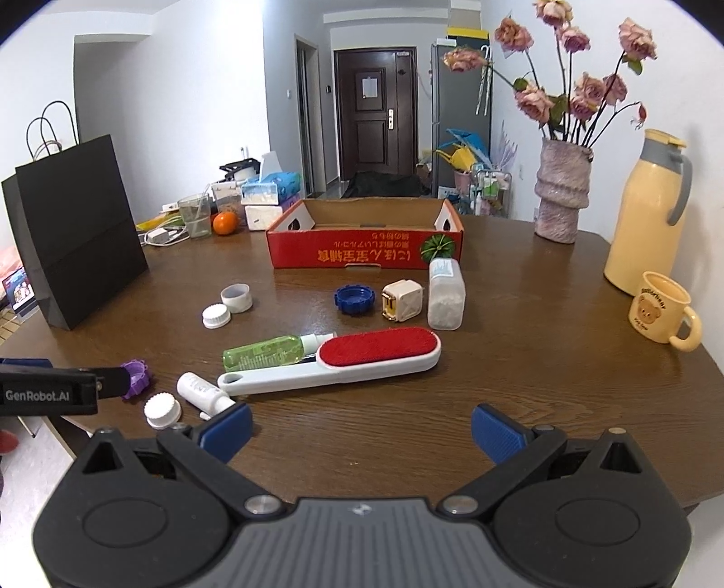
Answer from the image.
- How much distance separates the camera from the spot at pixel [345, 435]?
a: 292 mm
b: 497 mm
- a
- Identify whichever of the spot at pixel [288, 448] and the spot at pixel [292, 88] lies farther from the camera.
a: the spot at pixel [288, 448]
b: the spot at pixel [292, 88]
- b
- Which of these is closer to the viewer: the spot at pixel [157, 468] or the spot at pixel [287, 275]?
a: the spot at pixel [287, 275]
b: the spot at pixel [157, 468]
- b
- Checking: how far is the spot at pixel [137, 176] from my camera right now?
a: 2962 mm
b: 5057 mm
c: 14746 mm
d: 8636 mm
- a
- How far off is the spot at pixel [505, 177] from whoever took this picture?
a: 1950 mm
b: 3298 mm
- a
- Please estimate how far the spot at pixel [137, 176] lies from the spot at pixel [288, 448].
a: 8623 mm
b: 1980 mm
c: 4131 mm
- c
